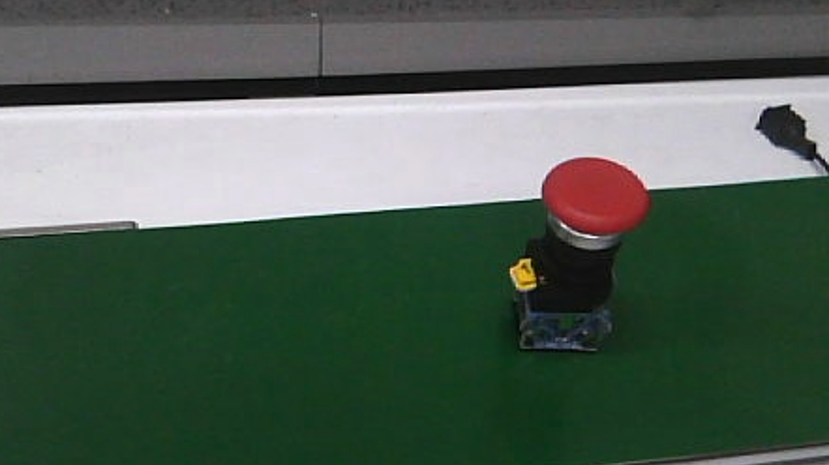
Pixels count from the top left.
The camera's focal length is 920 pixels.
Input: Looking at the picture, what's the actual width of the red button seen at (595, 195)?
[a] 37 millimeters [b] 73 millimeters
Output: a
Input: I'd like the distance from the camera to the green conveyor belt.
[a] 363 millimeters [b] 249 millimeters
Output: a
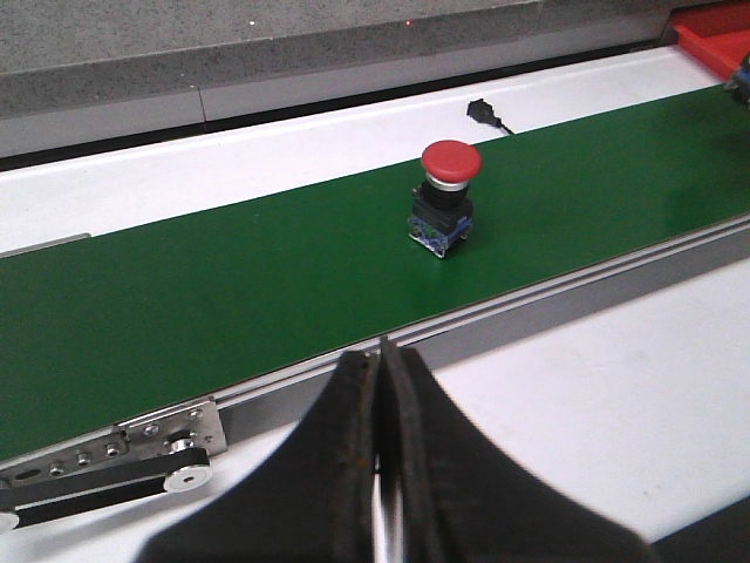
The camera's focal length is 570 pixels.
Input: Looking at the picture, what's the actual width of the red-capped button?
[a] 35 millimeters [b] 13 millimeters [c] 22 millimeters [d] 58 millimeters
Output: a
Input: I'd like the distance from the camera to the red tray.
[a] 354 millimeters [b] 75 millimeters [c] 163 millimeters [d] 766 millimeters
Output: d
